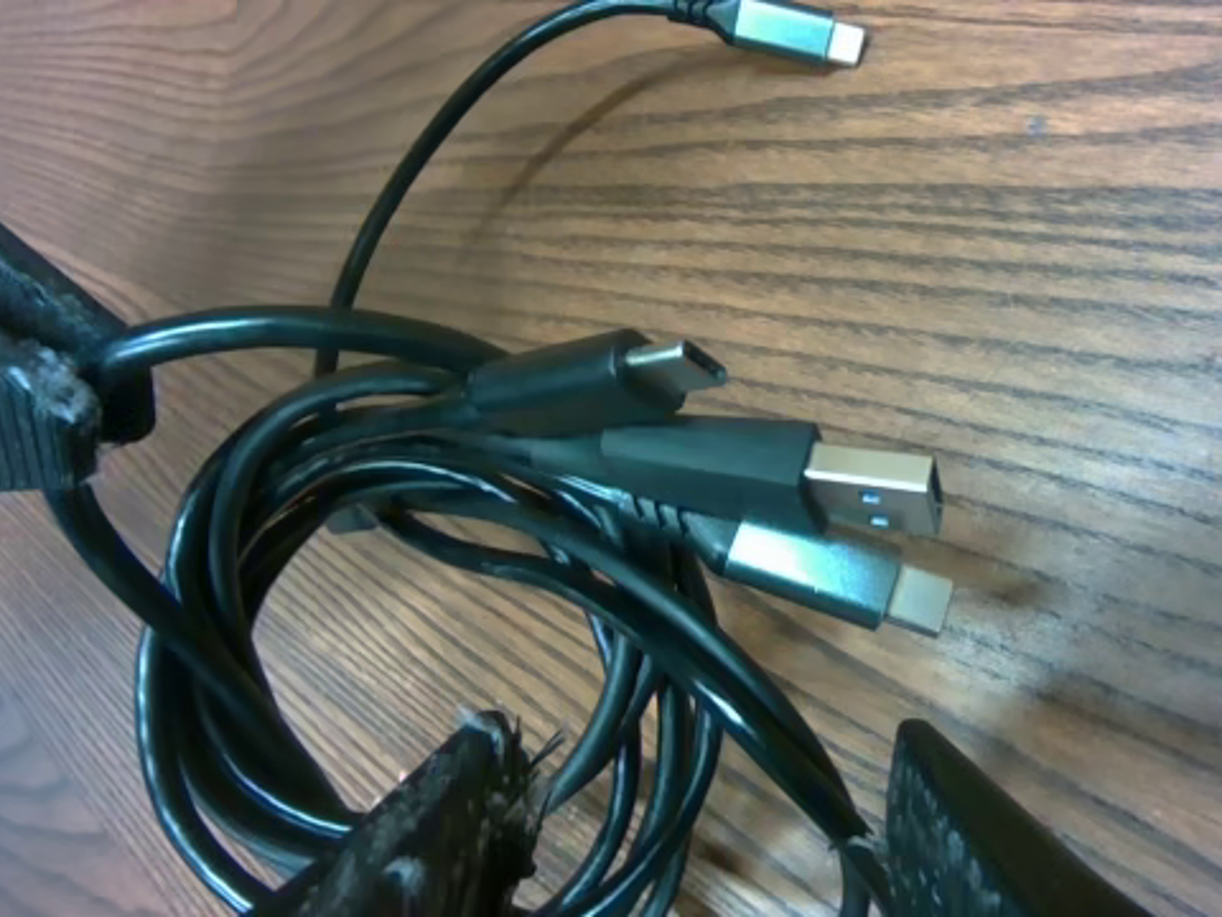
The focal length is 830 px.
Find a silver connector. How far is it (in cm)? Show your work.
Position in the image: (874, 487)
Opposite edges: (806, 481), (940, 497)
Apparent size = √((940 − 806)² + (497 − 481)²) = 135 px
Actual size ≈ 1.4 cm
Depth = focal length × actual size ÷ apparent size = 830 × 1.4 ÷ 135 = 8.6 cm
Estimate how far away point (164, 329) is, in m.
0.094
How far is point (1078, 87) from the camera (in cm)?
15.5
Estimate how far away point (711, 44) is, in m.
0.201
